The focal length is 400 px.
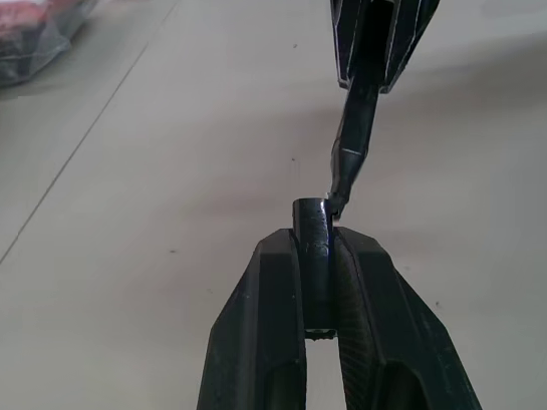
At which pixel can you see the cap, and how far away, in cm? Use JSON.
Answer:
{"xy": [313, 232], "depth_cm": 9.3}

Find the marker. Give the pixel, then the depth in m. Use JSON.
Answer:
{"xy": [354, 148], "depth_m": 0.112}

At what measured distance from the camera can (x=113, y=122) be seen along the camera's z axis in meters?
0.326

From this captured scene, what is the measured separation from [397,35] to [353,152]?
0.119ft

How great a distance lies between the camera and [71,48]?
1.531 ft

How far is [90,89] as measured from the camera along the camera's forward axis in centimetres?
37.8

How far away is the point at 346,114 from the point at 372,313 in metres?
0.068

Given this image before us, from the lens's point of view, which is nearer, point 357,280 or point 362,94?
point 357,280

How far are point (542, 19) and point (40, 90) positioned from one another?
0.458 meters

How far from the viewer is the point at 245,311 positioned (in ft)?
0.224

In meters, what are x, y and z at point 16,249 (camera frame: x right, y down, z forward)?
(-0.161, 0.028, 0.247)

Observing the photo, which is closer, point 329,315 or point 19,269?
point 329,315

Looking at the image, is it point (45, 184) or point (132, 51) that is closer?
point (45, 184)

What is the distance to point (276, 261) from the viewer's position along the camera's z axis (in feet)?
0.257

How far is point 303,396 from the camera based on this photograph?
0.201ft

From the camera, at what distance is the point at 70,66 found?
42.8 centimetres

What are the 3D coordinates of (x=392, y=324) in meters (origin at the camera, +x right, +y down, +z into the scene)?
(0.019, 0.019, 0.063)

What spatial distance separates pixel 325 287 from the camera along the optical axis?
87 millimetres

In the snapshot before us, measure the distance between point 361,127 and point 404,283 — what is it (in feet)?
0.186
